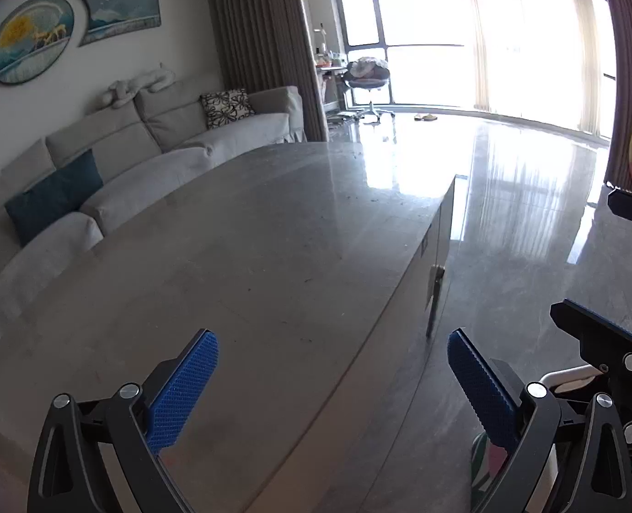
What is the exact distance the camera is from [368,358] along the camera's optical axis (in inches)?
9.50

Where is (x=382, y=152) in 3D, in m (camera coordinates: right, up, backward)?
(0.156, 0.246, -0.623)

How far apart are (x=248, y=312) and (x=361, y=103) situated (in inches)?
152.69

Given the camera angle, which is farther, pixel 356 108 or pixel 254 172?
pixel 356 108

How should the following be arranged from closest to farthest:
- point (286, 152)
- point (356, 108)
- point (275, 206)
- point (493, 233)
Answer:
1. point (275, 206)
2. point (286, 152)
3. point (493, 233)
4. point (356, 108)

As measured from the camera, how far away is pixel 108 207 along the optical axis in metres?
0.955

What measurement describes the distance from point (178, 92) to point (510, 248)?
2.201 metres

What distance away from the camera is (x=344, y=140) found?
2.346 meters

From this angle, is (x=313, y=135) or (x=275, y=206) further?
(x=313, y=135)

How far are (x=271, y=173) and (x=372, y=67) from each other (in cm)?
291.6

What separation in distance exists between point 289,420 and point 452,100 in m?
3.794

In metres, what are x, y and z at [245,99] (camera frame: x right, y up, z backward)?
(-0.544, 1.184, -1.850)

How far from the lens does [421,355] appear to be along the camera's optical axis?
60.9cm

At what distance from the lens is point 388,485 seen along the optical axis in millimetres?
385

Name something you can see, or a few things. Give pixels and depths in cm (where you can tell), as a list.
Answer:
- grey stone table [257, 243]: 38.0 cm
- office chair [366, 83]: 269.3 cm
- white trash bin [568, 373]

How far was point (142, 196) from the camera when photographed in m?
1.079

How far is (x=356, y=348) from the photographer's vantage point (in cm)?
22.1

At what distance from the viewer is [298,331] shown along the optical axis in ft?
0.805
